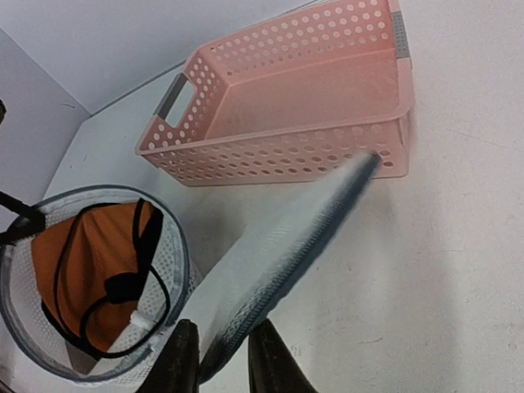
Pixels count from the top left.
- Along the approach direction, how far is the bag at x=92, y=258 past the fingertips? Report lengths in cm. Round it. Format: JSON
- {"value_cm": 13}
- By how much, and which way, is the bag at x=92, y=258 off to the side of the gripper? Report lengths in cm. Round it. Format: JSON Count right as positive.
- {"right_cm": -11}
